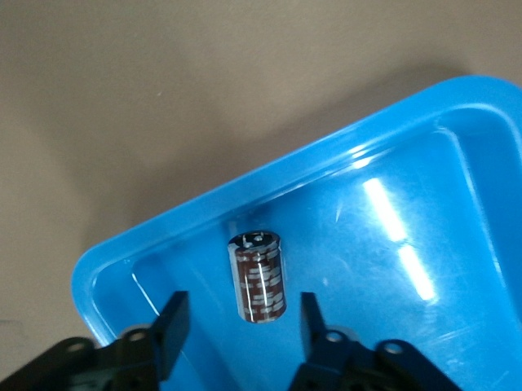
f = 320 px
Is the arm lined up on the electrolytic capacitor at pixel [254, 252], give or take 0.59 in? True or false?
False
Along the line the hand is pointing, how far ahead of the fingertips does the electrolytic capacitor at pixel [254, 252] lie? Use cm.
That'd be 0.5 cm.
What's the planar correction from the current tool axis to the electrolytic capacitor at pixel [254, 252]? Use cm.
Go 0.6 cm right and 3.4 cm up.
